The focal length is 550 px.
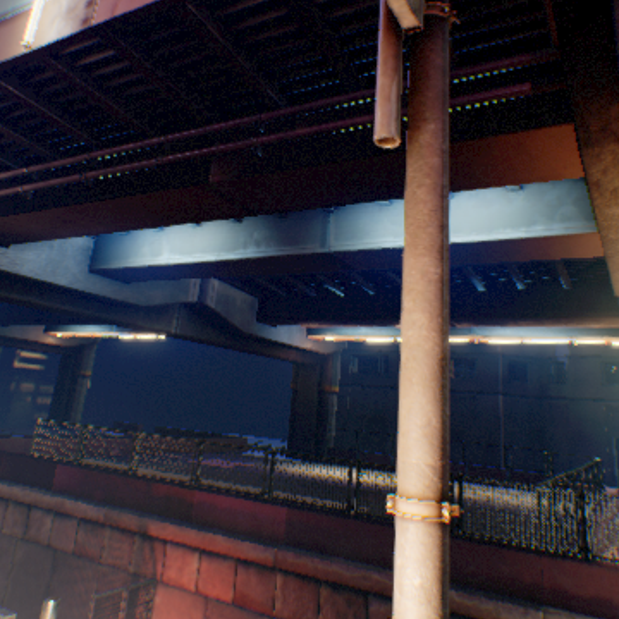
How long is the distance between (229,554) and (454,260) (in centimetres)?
983

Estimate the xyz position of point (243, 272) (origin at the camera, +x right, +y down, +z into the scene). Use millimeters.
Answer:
(-2350, -1437, 19630)

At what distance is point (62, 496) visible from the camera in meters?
18.6

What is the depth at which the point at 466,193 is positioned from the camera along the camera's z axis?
14228 mm

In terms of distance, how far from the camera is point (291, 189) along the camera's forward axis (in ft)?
37.6

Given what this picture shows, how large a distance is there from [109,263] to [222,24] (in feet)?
45.1

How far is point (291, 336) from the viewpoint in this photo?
34.0m

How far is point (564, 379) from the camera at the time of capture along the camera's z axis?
1707 inches

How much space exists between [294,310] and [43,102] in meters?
19.2

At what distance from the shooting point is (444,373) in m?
2.33

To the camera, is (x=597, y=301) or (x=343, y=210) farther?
(x=597, y=301)

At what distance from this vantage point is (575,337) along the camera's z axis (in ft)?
91.6

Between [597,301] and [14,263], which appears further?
[597,301]

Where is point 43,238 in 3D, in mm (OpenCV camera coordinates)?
(-8325, -2333, 17156)

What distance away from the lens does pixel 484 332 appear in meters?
29.9

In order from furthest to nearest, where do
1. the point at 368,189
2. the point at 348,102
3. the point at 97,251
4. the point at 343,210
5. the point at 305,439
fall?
1. the point at 305,439
2. the point at 97,251
3. the point at 343,210
4. the point at 368,189
5. the point at 348,102

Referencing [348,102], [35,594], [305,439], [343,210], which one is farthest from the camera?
[305,439]

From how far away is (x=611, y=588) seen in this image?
11.3m

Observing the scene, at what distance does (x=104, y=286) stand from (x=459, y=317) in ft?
50.2

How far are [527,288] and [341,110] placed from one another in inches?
654

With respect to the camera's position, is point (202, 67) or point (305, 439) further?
point (305, 439)

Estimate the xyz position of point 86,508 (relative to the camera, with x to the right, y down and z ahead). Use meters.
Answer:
(-6.73, 5.80, 17.92)

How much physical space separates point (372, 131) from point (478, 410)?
38.6 meters
